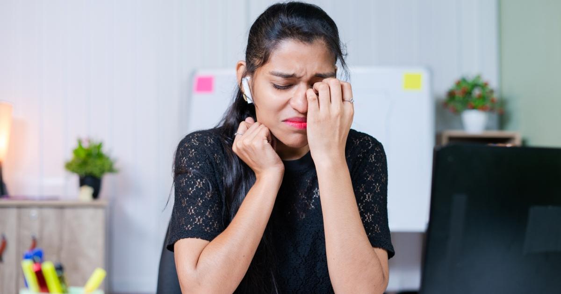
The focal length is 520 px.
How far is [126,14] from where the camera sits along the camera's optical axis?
2.97 meters

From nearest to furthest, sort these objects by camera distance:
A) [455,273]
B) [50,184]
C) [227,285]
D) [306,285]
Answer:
[455,273] < [227,285] < [306,285] < [50,184]

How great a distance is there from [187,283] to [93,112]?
7.24 ft

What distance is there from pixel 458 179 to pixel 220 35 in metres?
2.57

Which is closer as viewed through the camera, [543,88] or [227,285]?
[227,285]

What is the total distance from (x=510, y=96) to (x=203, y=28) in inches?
71.7

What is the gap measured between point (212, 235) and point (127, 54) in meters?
2.19

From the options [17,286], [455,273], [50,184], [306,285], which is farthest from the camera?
[50,184]

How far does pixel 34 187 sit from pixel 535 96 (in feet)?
9.07

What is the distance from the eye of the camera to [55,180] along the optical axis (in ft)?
9.56

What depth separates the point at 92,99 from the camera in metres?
2.94

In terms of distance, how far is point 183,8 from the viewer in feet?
9.82

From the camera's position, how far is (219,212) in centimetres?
110

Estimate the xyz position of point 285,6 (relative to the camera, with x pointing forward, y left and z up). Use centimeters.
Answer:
(115, -1, 31)

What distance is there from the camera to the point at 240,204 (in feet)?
3.84

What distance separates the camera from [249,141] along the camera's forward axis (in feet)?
3.62

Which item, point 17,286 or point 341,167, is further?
point 17,286

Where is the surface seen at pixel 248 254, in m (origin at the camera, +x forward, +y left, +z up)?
(1.00, 0.06, -0.21)

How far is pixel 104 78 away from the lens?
2949mm

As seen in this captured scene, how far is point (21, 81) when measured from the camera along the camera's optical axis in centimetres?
291

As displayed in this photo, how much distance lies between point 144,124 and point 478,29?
2044mm

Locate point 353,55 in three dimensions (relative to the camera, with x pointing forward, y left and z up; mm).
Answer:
(3027, -427, 533)
